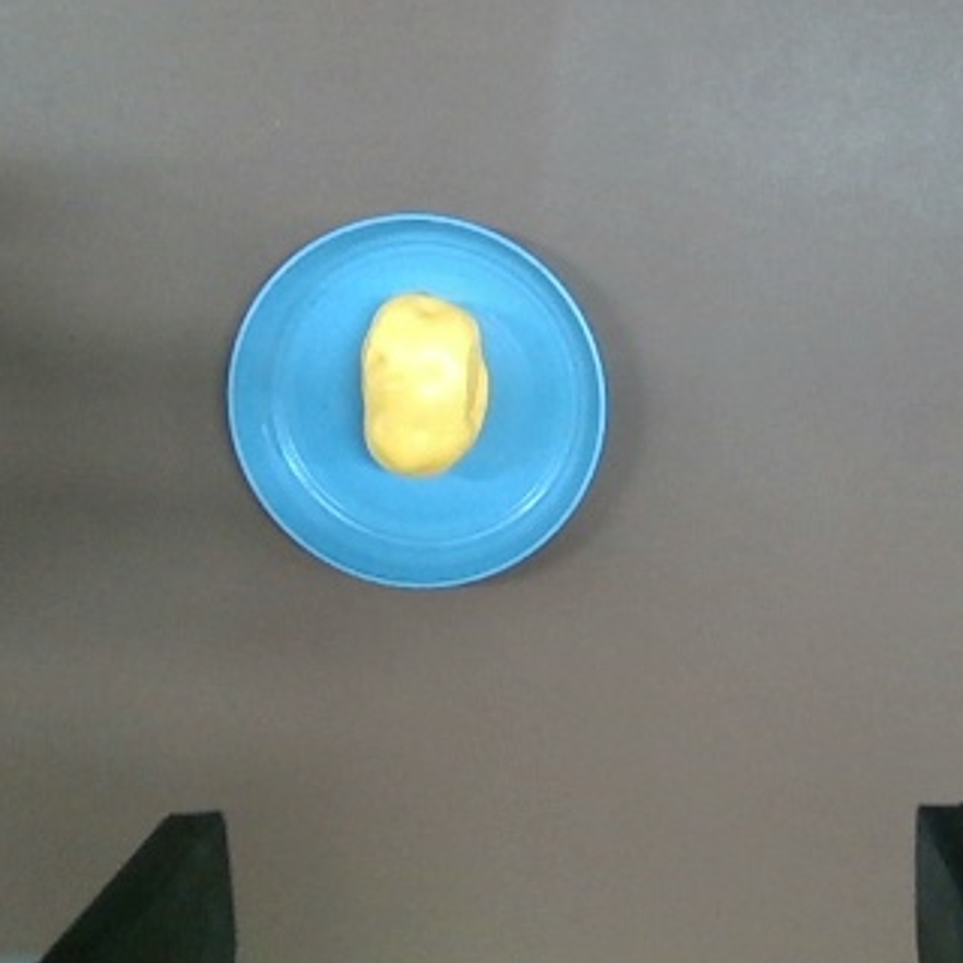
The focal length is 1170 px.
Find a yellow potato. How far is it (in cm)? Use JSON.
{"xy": [425, 377], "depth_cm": 57.9}
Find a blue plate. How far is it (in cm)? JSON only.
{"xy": [452, 528], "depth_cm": 63.3}
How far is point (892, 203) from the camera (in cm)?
61.6
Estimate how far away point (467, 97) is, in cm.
60.8
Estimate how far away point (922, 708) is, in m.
0.66
